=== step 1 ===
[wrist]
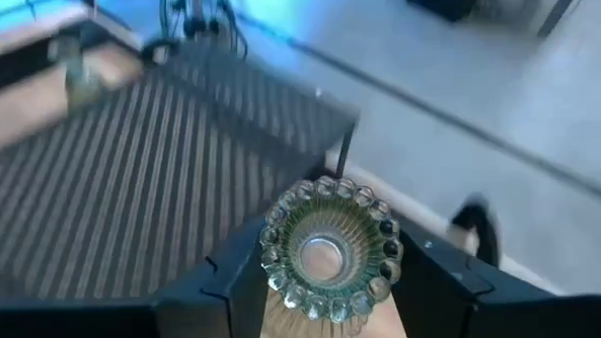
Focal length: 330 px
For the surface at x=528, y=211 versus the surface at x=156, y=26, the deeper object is the surface at x=156, y=26.
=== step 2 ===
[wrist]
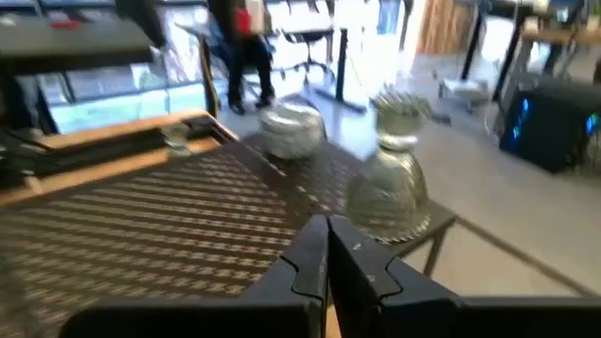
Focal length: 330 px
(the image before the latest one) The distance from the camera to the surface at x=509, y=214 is 1.41 m.
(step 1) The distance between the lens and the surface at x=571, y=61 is 2.16 m.
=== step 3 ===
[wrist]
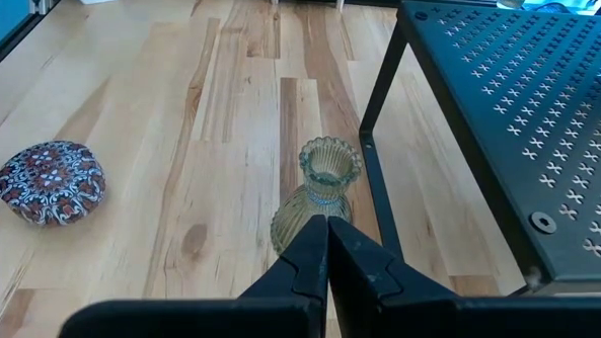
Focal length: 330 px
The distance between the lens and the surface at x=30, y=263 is 0.23 m.
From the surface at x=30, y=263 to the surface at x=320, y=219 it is 0.24 m.
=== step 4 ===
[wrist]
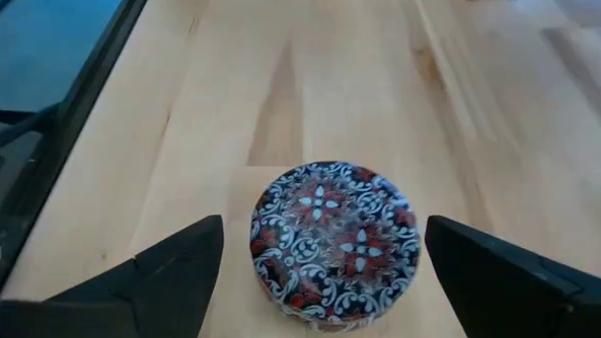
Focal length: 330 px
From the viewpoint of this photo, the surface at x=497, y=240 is 0.08 m away.
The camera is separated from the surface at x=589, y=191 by 0.17 m.
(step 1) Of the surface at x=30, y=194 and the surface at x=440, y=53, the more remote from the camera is the surface at x=440, y=53.
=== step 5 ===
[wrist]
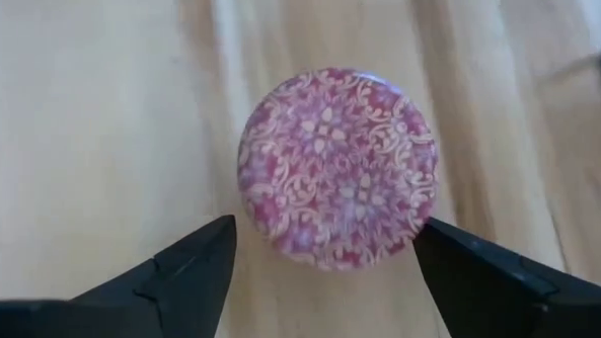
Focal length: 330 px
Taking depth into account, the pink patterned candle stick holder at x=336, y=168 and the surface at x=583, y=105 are 0.13 m apart.
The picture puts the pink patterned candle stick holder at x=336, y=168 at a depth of 0.09 m.
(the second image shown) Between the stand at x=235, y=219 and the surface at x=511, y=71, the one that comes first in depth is the stand at x=235, y=219.
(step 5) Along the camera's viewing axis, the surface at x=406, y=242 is 0.09 m out.
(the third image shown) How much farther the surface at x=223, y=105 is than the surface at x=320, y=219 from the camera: 0.26 m.
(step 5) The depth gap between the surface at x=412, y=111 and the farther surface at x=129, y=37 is 0.03 m.
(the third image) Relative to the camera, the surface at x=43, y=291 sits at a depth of 0.22 m.
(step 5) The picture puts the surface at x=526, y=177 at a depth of 0.13 m.
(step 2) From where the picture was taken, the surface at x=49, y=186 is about 0.52 m away.
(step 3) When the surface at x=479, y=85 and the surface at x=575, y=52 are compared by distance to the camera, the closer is the surface at x=479, y=85.
